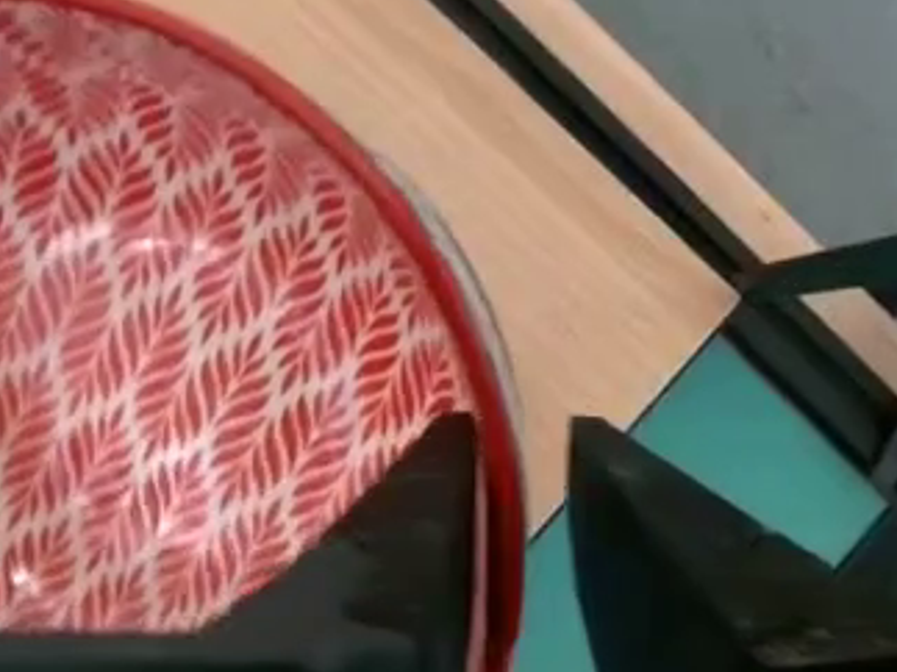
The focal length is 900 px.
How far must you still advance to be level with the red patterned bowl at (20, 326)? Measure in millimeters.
16 mm

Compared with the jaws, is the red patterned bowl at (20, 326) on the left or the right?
left

